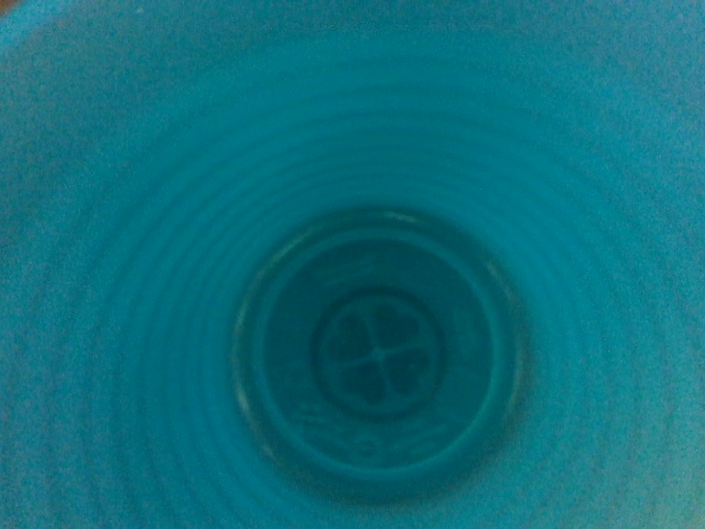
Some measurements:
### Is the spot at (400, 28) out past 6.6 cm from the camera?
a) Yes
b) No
b)

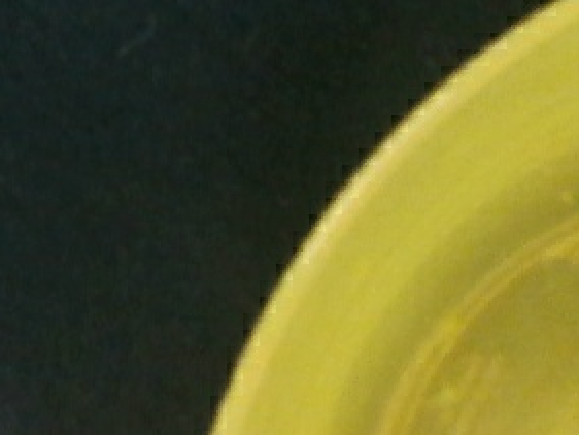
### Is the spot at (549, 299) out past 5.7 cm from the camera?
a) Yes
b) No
a)

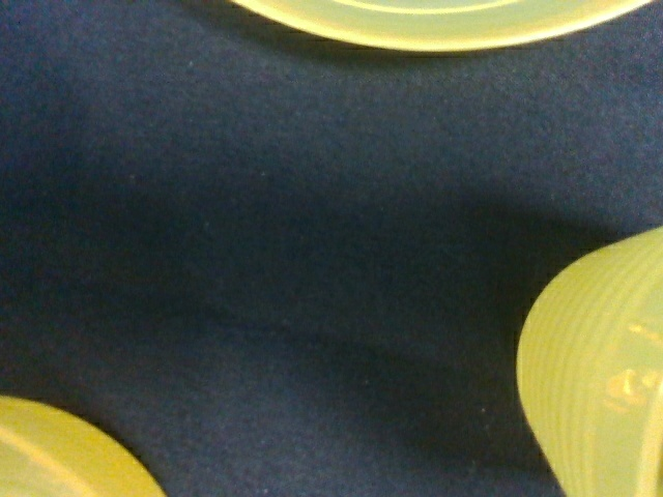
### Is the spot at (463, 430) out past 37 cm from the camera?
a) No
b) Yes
a)

